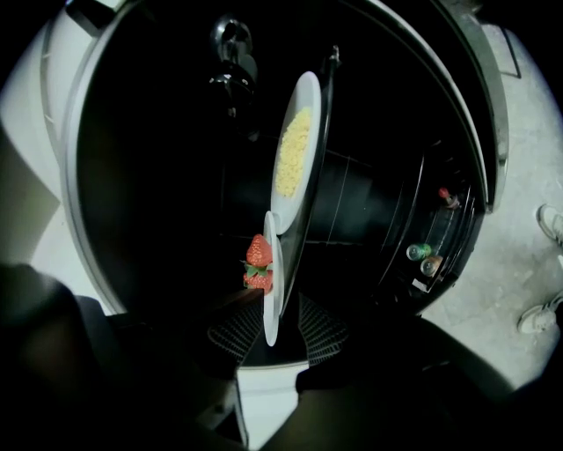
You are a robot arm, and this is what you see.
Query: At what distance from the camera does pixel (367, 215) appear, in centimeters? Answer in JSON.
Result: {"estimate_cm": 41.1}
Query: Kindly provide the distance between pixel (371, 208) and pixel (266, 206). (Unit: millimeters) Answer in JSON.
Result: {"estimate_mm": 352}
